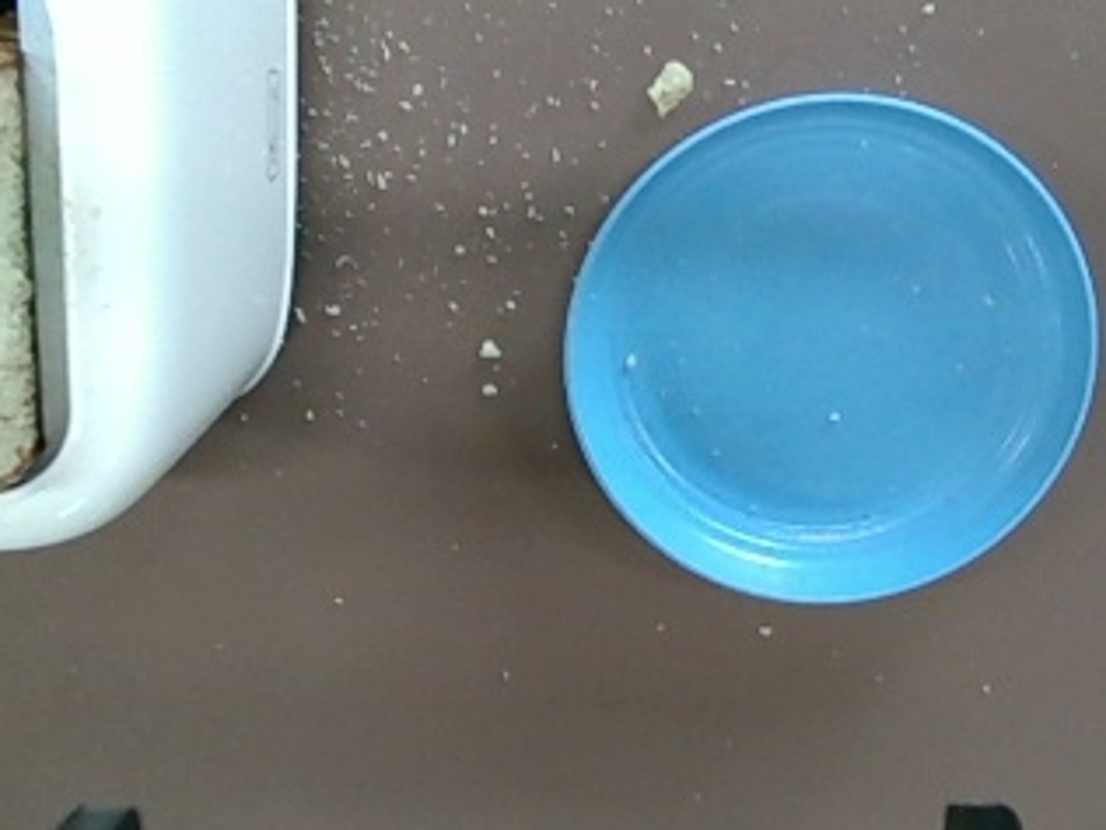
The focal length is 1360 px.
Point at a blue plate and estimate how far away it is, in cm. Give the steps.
Pixel: (827, 362)
Endpoints: (565, 348), (1097, 348)
Span in the image = 1097 - 565 = 532 px
Actual span: about 19.8 cm
Distance = focal length * actual span / span in the image = 1360 * 19.8 / 532 = 50.6 cm
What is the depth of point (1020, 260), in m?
0.509
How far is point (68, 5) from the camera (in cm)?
33.5
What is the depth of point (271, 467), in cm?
54.1
